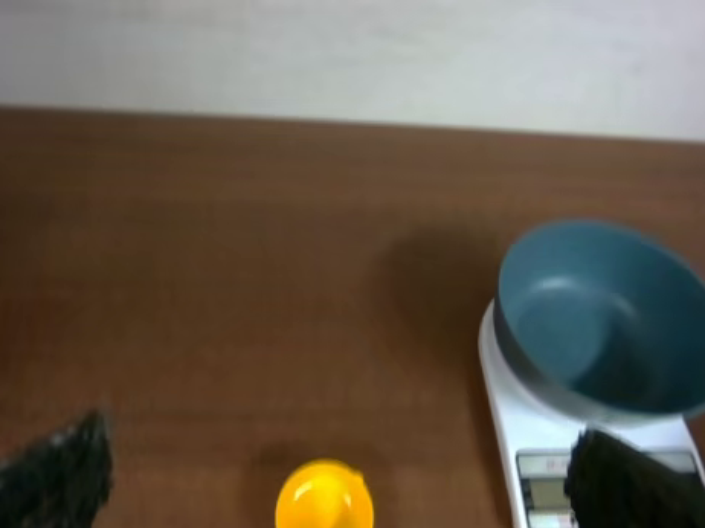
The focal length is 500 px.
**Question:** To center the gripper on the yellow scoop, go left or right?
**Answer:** left

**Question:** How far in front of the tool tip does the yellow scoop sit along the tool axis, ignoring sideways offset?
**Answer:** ~146mm

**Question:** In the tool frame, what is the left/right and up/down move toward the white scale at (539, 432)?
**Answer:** 148mm to the right, then 206mm down

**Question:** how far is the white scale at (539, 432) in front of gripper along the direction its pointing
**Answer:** ~220mm

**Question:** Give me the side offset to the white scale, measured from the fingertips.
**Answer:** 148mm to the right

